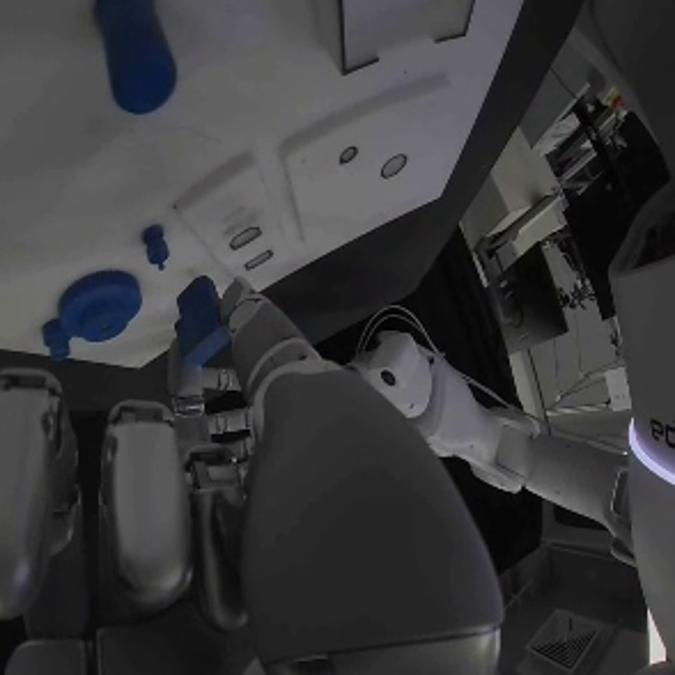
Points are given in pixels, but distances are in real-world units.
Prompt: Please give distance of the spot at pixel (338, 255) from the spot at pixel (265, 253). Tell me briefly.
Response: Looks like 120 mm.

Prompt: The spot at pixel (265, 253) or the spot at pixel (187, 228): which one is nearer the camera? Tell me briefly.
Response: Going with the spot at pixel (187, 228).

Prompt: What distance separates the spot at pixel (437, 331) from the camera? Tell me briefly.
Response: I'd estimate 1422 mm.

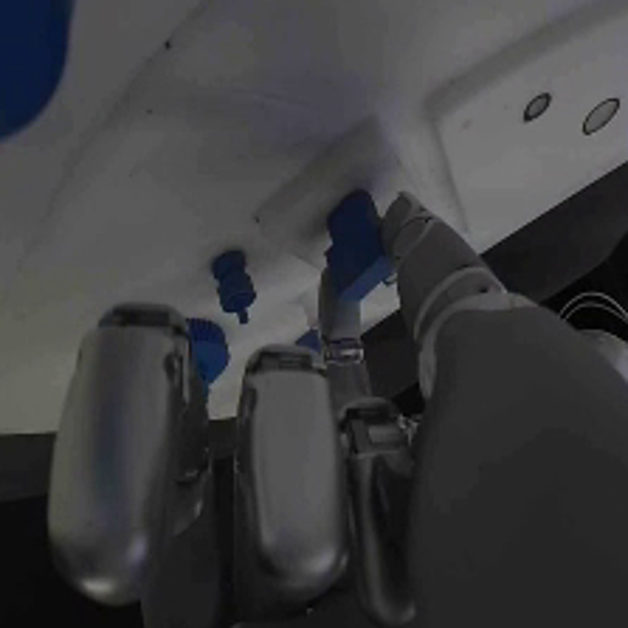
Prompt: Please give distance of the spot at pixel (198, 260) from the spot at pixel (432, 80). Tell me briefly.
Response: Looks like 96 mm.

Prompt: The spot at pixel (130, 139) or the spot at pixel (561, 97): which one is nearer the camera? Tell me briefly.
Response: Going with the spot at pixel (130, 139).

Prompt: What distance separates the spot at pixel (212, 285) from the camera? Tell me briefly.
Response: I'd estimate 160 mm.

